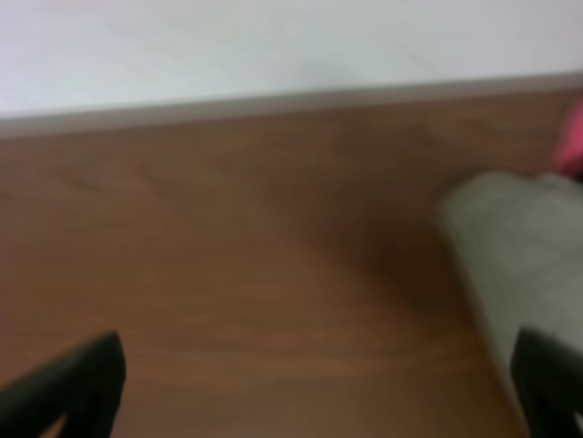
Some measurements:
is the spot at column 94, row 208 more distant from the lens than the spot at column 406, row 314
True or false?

True.

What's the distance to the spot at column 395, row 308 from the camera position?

14.6 inches.

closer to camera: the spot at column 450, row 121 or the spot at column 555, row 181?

The spot at column 555, row 181.

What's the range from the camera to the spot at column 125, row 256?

17.1 inches.

